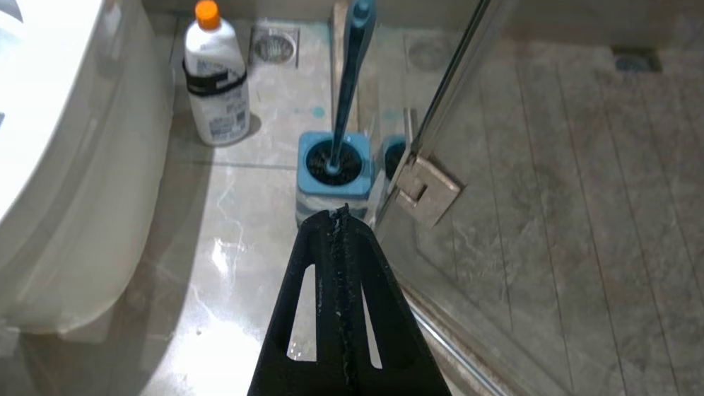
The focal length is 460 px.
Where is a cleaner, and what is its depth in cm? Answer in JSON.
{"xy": [213, 56], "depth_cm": 61.1}
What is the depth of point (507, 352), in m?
0.638
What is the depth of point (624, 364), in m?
0.628
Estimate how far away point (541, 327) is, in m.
0.651
